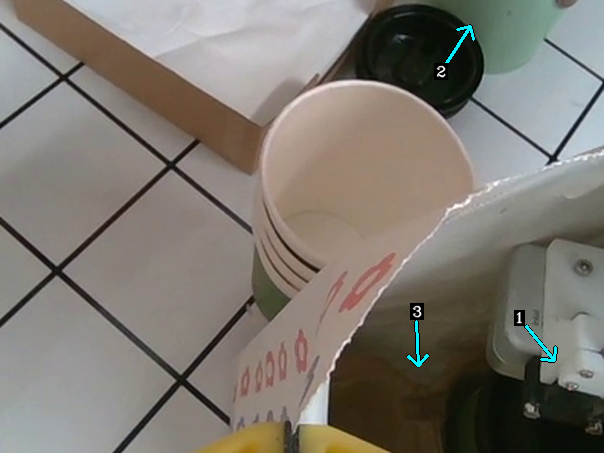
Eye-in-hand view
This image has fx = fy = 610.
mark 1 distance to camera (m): 0.178
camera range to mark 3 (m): 0.330
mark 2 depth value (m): 0.450
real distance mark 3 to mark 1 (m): 0.157
